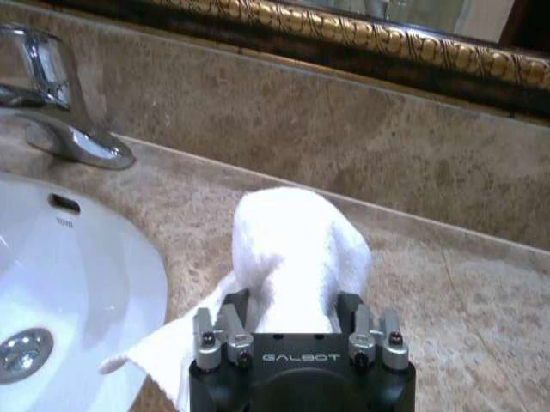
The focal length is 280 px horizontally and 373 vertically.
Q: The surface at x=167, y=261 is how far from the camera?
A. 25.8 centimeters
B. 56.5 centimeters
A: A. 25.8 centimeters
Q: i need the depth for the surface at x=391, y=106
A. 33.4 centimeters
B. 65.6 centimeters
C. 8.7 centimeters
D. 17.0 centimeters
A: A. 33.4 centimeters
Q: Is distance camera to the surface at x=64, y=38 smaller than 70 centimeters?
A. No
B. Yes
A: B. Yes
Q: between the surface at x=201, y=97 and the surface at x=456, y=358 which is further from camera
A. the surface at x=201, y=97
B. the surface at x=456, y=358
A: A. the surface at x=201, y=97
